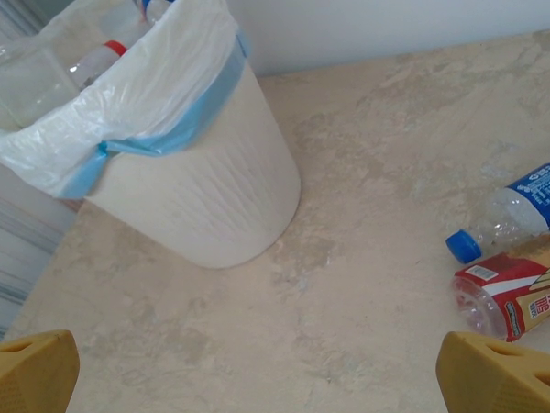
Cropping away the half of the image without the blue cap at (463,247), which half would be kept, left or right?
right

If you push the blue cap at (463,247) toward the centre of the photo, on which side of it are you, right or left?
right

